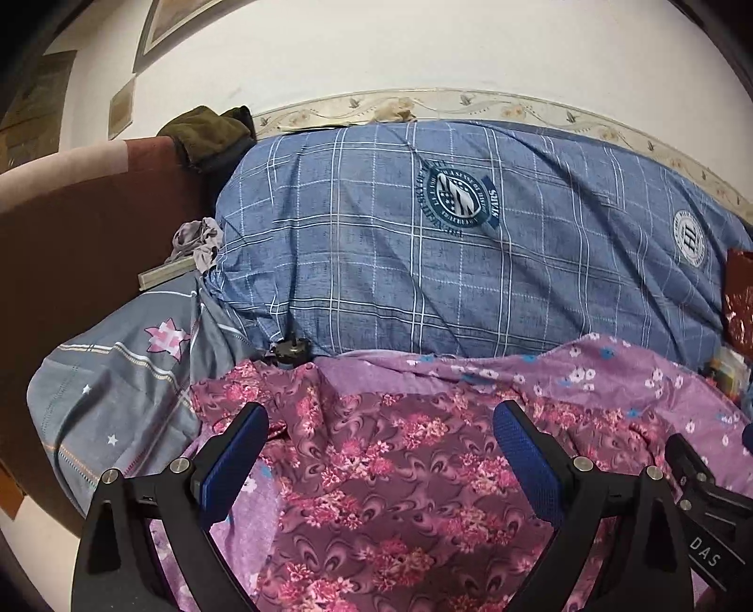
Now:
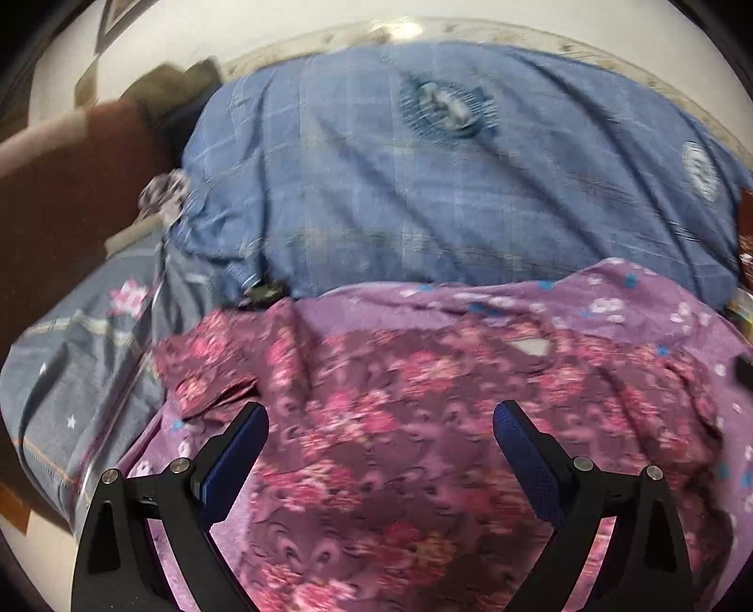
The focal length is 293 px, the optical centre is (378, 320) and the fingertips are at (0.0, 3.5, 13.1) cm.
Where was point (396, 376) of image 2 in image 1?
[398, 431]
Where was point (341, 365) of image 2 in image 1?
[355, 419]
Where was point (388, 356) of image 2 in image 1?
[393, 415]
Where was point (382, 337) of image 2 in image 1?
[390, 399]
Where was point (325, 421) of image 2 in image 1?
[341, 462]
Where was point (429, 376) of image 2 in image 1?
[424, 433]
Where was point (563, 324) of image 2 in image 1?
[542, 392]
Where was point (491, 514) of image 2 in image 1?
[461, 538]
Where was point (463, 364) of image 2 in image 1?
[452, 424]
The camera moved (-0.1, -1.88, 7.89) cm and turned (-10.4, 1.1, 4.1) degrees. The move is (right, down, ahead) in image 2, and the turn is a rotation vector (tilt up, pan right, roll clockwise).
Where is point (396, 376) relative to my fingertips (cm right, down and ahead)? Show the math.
Match in image 1: (398, 431)
Lens distortion: too large to triangulate
Estimated depth ≈ 28.9 cm
Right of the camera = (x - centre x) · depth / focal length = (396 - 378) · 28.9 / 293 = 1.8 cm
Down from the camera = (y - centre y) · depth / focal length = (376 - 320) · 28.9 / 293 = 5.5 cm
From the fingertips = (right, down, depth) - fingertips = (1.8, 5.5, 28.9) - (0.0, 3.5, 13.1) = (1.8, 2.0, 15.8) cm
If I closed now, would that point be between the fingertips? no
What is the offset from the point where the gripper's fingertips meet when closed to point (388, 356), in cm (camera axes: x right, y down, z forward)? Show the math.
Match in image 1: (393, 415)
Lens distortion: too large to triangulate
Estimated depth ≈ 30.9 cm
Right of the camera = (x - centre x) · depth / focal length = (388 - 378) · 30.9 / 293 = 1.1 cm
Down from the camera = (y - centre y) · depth / focal length = (356 - 320) · 30.9 / 293 = 3.8 cm
From the fingertips = (right, down, depth) - fingertips = (1.1, 3.8, 30.9) - (0.0, 3.5, 13.1) = (1.1, 0.3, 17.8) cm
If I closed now, would that point be between the fingertips? no
